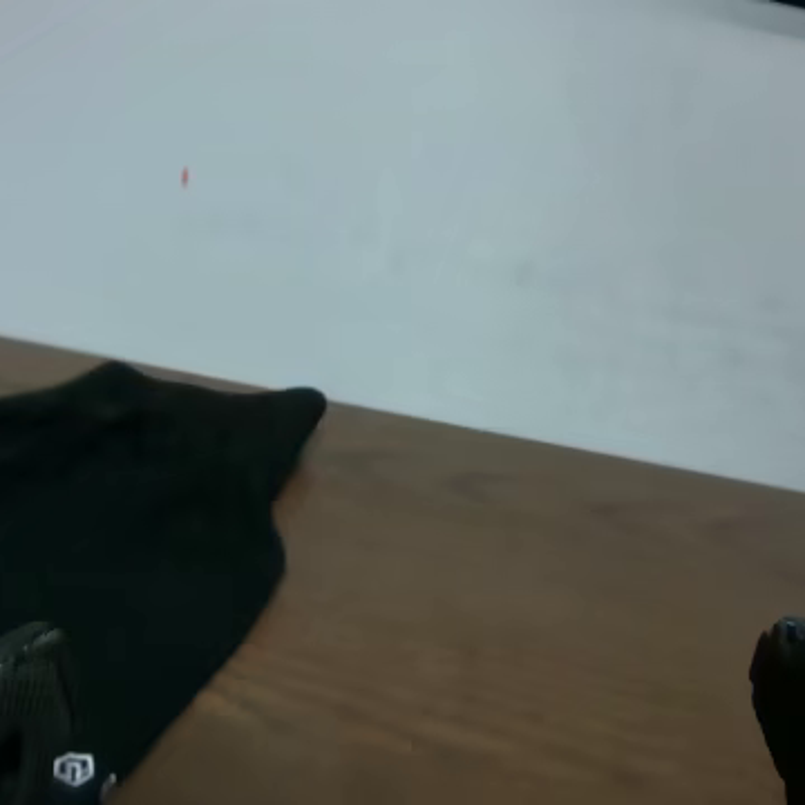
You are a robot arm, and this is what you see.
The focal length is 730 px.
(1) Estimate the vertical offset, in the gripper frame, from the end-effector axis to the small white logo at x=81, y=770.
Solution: Go 176 mm down.
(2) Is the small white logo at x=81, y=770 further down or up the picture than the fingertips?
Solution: In the picture, the small white logo at x=81, y=770 appears further down.
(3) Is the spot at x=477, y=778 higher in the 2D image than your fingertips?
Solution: No.
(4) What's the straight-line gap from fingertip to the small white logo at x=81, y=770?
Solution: The small white logo at x=81, y=770 is 247 mm away.
